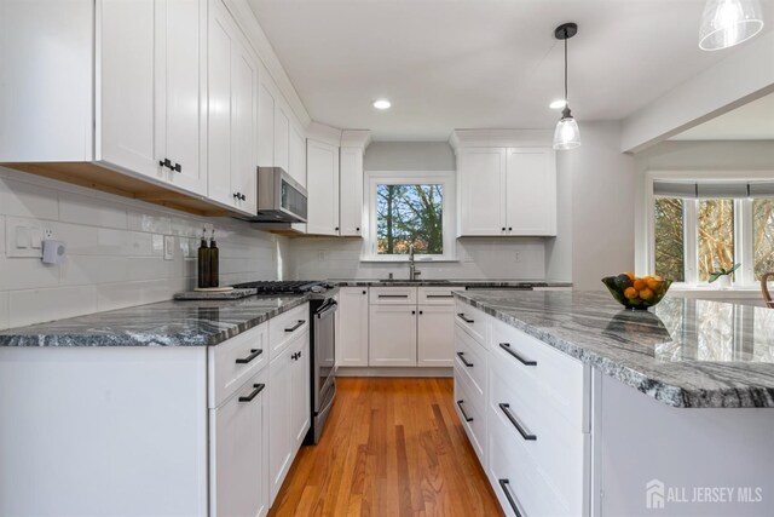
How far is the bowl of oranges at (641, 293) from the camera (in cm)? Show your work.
Edge pixels: (601, 280), (670, 286)
True size ~ 27.7 cm
Size in pixels = sqrt((670 - 601)**2 + (286 - 280)**2) = 69 px
Focal length ~ 370 px
Depth = focal length * true size / size in pixels = 370 * 27.7 / 69 = 148.5 cm
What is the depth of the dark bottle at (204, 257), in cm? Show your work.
Edge pixels: (204, 227), (204, 288)
True size ~ 33.5 cm
Size in pixels = 288 - 227 = 61 px
Depth = focal length * true size / size in pixels = 370 * 33.5 / 61 = 203.2 cm
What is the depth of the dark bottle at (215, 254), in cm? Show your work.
Edge pixels: (214, 229), (214, 287)
True size ~ 32.6 cm
Size in pixels = 287 - 229 = 58 px
Depth = focal length * true size / size in pixels = 370 * 32.6 / 58 = 208.0 cm
